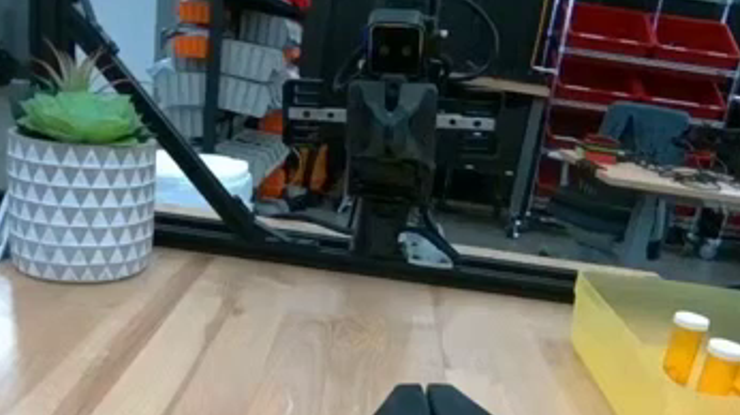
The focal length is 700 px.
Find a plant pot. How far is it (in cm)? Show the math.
Location: (82, 185)
Opposite edges: (9, 204), (152, 209)
Apparent span = √((152 − 9)² + (209 − 204)²) = 143 px
True span ≈ 12.2 cm
Distance = focal length × true span ÷ apparent span = 700 × 12.2 ÷ 143 = 59.7 cm
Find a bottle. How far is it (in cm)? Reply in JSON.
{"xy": [689, 324], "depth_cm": 56.3}
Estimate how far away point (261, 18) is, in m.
2.873
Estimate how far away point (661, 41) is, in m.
4.230
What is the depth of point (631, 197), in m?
3.225
